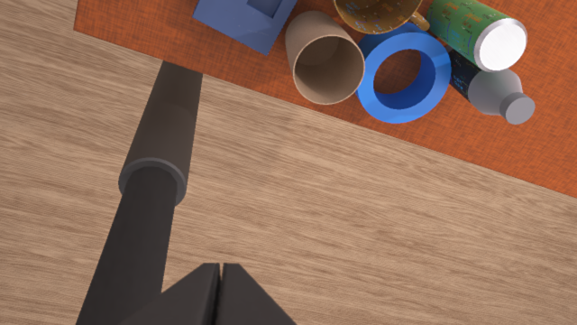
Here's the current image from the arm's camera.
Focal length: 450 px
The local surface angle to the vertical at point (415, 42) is 90°.
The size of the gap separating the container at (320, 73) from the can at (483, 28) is 10 centimetres.
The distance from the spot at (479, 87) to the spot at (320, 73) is 18 centimetres.
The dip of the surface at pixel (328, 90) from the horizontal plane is 89°.
